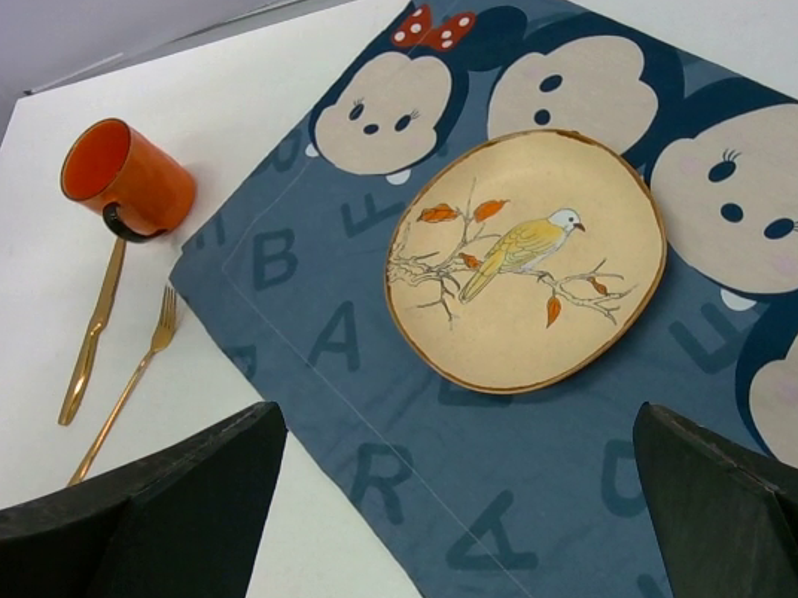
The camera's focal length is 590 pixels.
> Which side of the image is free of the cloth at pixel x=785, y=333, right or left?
left
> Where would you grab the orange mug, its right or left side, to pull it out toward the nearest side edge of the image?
left
